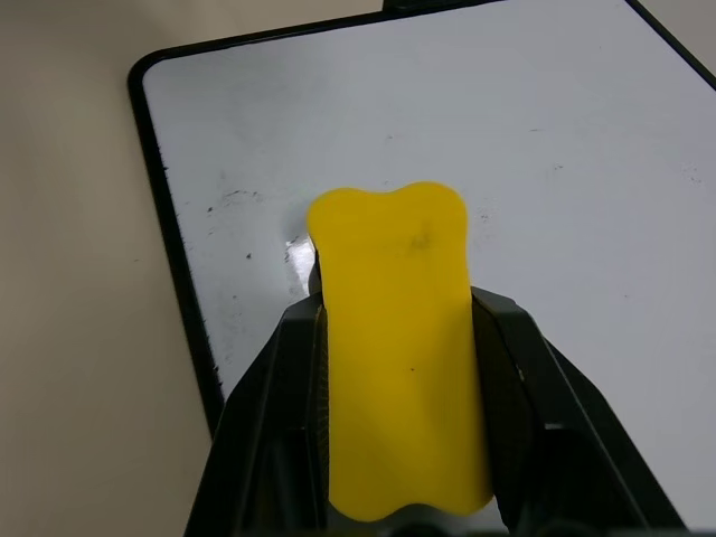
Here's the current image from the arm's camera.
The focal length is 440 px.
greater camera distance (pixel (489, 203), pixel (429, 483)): pixel (489, 203)
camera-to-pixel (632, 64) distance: 15.0 centimeters
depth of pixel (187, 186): 11.3 centimeters
